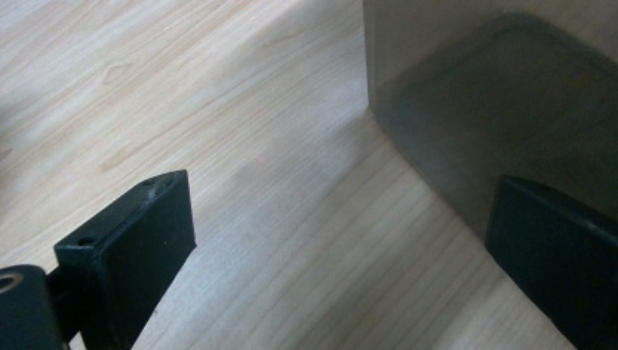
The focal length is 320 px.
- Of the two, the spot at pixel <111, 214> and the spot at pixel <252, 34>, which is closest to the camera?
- the spot at pixel <111, 214>
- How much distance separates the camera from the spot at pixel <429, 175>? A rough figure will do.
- 150 millimeters
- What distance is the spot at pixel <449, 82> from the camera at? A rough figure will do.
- 90 millimeters
